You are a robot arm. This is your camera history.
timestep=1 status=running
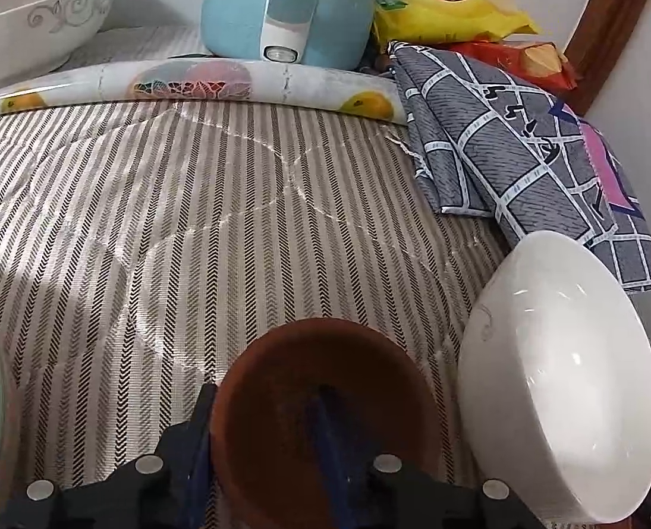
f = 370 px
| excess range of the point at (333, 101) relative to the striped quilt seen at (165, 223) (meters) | 0.078 |
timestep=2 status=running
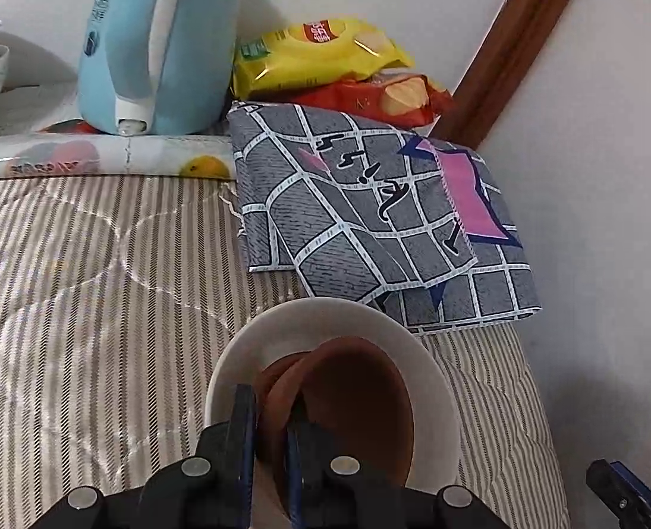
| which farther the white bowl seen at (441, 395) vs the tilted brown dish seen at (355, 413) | white bowl |
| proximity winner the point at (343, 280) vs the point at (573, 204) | point at (343, 280) |
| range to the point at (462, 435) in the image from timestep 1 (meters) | 0.137 |
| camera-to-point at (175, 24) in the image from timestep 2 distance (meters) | 0.210 |
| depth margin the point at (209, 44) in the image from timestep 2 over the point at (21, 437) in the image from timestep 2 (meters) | 0.128 |
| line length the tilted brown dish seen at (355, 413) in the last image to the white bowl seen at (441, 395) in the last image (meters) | 0.069 |
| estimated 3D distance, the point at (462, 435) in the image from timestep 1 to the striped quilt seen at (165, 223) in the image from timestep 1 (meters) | 0.163 |
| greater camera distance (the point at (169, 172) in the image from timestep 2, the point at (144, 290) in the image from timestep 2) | point at (169, 172) in the image from timestep 2 |
